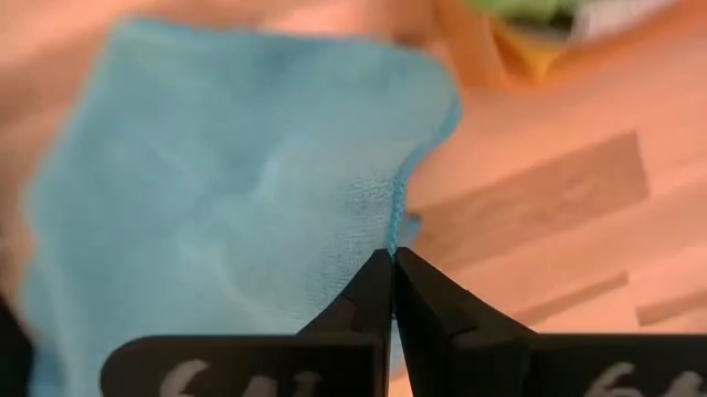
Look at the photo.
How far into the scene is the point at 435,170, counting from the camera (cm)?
22 cm.

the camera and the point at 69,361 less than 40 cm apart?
Yes.

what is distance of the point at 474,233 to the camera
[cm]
22 cm.

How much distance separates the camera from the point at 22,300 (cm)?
22 cm.

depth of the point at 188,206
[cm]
21 cm.

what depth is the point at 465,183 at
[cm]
22 cm.

